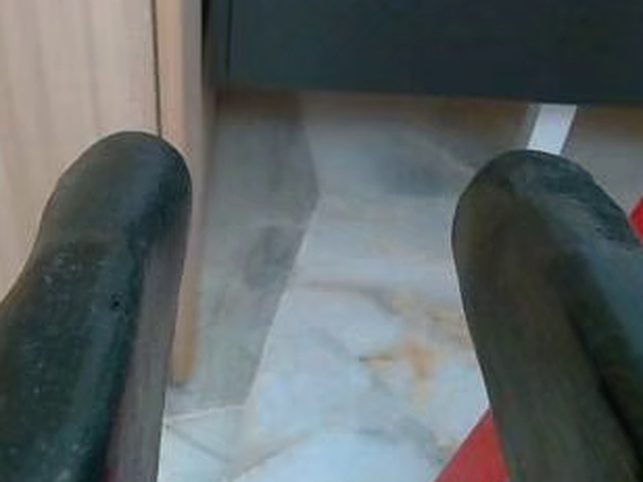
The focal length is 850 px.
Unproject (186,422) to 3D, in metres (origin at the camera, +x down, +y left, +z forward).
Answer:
(0.160, 0.120, 0.767)

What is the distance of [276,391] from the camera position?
0.799m

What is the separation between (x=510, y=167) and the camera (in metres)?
0.101

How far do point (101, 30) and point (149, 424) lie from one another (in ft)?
1.506

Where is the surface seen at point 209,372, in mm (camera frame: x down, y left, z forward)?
(121, 105, 805)

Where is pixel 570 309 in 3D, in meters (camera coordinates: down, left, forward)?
(0.006, -0.021, 0.075)

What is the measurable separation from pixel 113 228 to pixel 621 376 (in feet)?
0.149

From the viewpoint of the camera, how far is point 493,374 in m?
0.100

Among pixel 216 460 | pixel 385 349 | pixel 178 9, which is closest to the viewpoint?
pixel 178 9

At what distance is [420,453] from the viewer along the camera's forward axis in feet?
2.538

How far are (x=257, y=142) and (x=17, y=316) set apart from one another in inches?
38.31

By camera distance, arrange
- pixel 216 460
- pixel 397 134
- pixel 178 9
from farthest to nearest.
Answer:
pixel 397 134 > pixel 216 460 > pixel 178 9

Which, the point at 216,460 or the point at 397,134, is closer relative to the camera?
the point at 216,460

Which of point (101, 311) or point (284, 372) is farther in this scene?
point (284, 372)

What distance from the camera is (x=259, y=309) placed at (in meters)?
0.860

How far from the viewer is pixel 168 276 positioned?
95mm

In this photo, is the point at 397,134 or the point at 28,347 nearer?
the point at 28,347

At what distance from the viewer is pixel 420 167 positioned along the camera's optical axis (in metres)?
1.026

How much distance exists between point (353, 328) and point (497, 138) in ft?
1.184

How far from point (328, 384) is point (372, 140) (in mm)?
357

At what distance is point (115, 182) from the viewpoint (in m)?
0.092

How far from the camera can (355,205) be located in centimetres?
97.2

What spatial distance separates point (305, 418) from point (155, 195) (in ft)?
2.330
